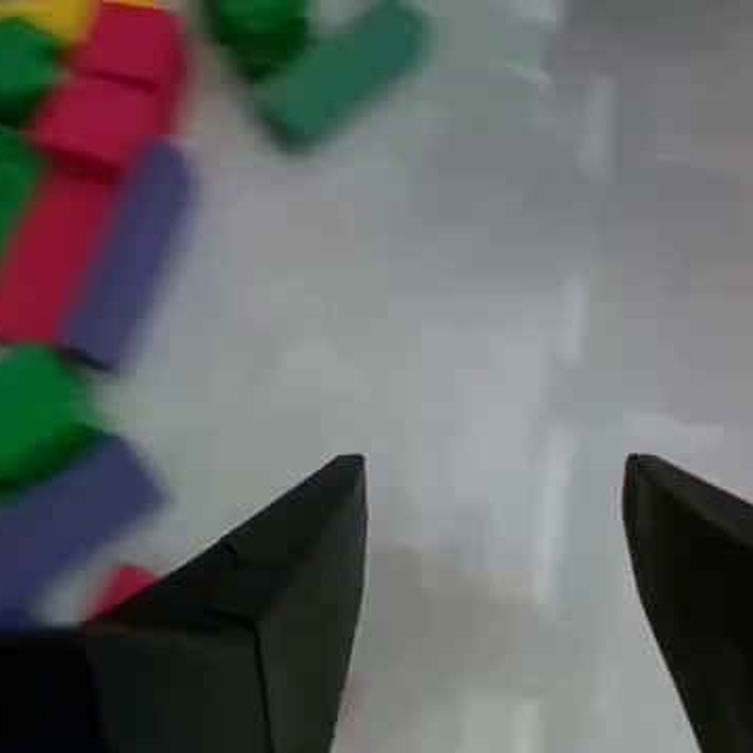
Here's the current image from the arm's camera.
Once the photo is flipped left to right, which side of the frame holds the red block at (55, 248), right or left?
Right

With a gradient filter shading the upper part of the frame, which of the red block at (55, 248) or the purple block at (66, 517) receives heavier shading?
The red block

